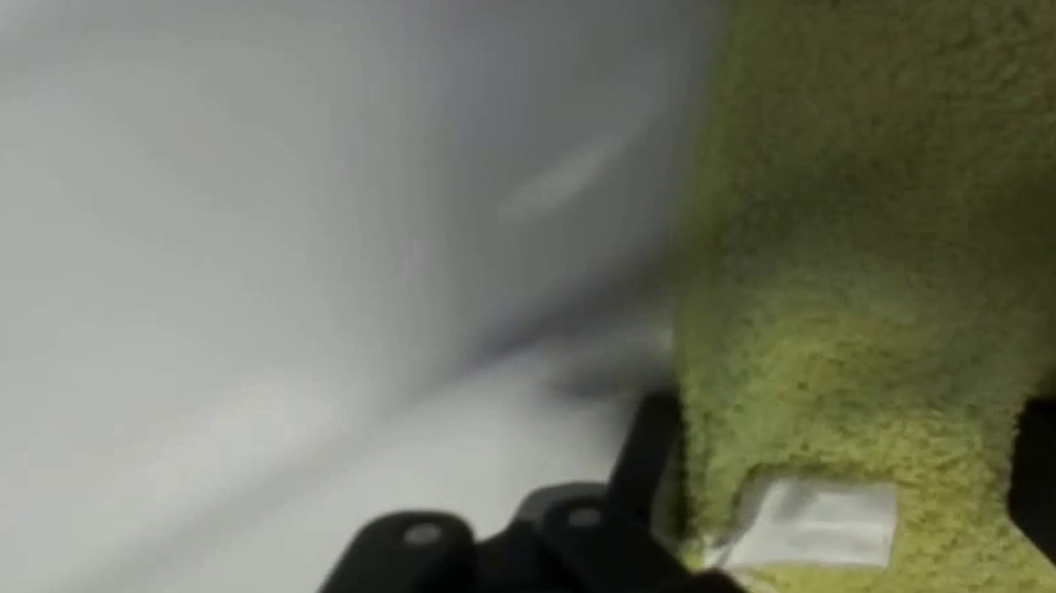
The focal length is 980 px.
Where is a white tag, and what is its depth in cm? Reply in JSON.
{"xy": [821, 522], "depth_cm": 15.3}
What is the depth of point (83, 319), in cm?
15.1
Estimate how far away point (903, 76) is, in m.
0.127
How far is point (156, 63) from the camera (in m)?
0.133
